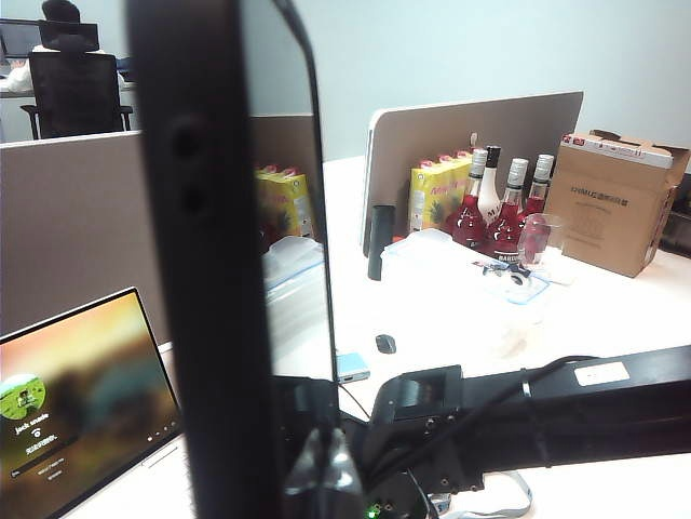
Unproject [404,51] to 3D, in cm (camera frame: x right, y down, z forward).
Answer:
(24.6, -104.2, 244.8)

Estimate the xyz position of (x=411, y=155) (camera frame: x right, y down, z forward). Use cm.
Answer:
(12.5, -23.2, 107.5)

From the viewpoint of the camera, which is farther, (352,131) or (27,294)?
(352,131)

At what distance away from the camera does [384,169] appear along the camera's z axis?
1.02 m

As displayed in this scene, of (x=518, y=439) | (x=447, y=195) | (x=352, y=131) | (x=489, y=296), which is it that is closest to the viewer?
(x=518, y=439)

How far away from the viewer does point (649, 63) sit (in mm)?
1777

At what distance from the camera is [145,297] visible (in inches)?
27.86

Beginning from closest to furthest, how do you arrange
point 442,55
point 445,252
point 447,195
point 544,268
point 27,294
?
point 27,294
point 445,252
point 544,268
point 447,195
point 442,55

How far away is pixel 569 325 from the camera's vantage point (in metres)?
0.95

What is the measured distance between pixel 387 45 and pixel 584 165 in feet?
5.35

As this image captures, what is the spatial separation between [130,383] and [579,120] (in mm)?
1972

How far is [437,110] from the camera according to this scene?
43.36 inches

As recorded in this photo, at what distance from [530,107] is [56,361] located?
4.545 feet

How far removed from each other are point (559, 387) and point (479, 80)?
2.20 meters

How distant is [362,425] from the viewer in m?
0.30

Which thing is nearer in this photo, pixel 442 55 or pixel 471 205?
pixel 471 205

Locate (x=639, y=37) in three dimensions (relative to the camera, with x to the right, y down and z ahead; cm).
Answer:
(102.9, -80.7, 177.4)

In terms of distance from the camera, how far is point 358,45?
262.6cm

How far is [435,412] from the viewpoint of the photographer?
276mm

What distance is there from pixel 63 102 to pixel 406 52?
208.1 cm

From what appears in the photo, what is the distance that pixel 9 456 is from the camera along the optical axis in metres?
0.48

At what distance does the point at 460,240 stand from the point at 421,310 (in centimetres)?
22.4
